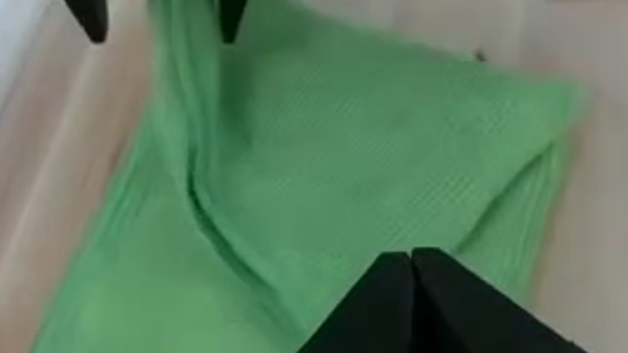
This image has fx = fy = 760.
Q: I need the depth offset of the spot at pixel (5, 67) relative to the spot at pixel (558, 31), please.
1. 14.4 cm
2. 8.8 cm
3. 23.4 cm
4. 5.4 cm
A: 2
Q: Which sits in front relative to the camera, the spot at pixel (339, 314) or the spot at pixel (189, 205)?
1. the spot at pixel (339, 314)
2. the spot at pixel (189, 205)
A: 1
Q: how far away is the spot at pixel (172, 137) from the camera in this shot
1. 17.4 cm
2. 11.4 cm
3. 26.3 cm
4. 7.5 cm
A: 3
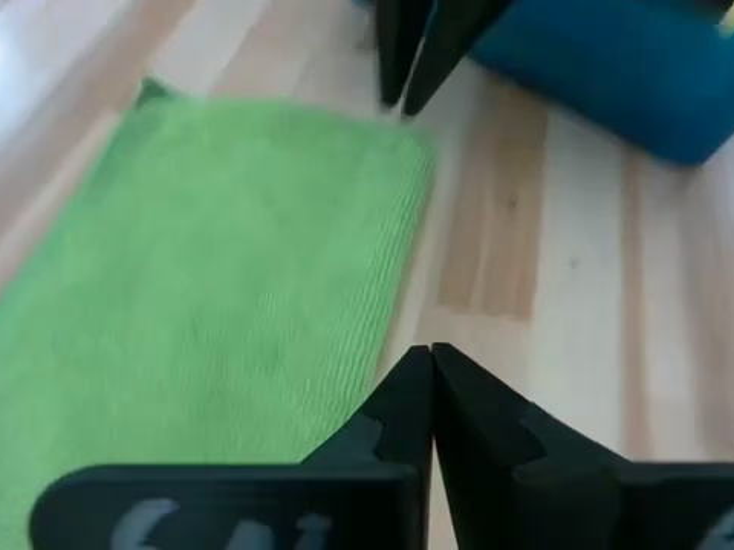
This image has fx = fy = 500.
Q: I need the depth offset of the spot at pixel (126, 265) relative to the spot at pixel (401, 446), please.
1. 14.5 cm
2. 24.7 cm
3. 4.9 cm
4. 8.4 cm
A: 1
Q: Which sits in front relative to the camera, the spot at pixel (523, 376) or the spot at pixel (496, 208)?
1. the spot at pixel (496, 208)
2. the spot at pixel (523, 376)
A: 2
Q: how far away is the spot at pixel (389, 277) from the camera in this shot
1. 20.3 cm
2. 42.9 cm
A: 1
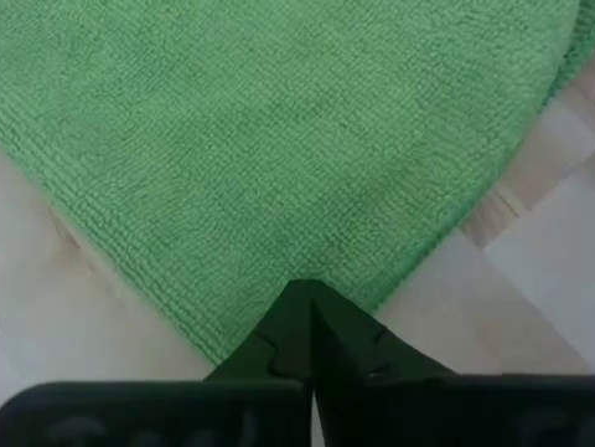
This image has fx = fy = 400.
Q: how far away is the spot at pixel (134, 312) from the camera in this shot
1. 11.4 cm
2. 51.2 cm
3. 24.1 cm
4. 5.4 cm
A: 1
